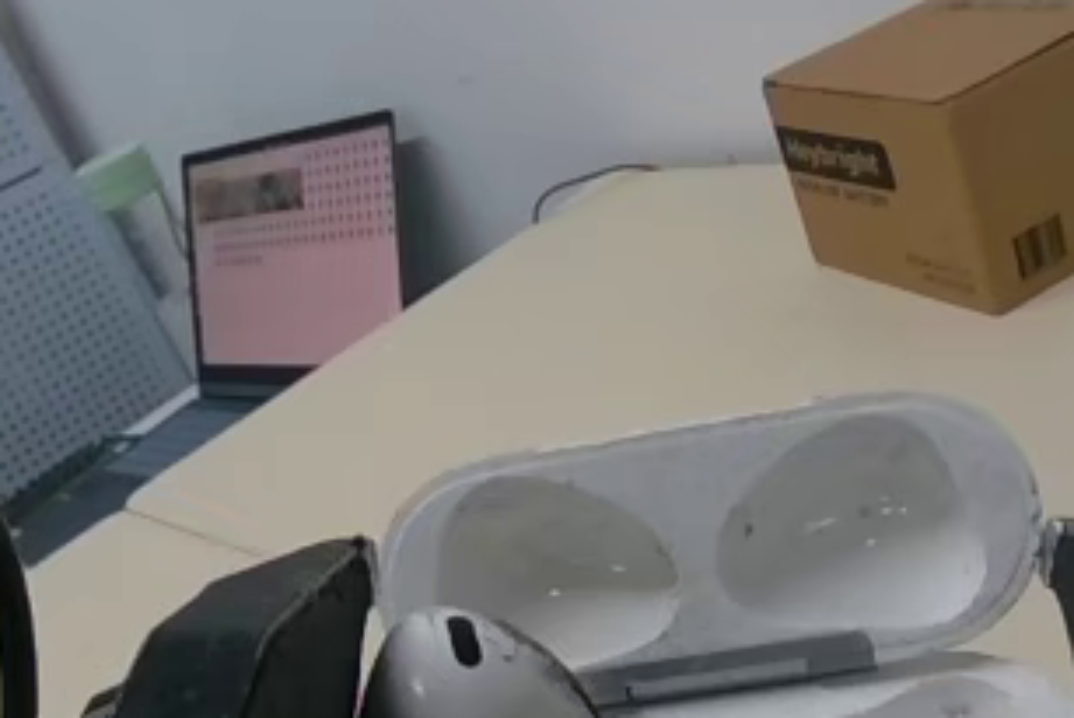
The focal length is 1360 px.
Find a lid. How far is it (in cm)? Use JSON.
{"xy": [834, 537], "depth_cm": 10.9}
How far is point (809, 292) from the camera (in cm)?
62.2
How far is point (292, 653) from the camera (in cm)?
8.0
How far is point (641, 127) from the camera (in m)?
0.85
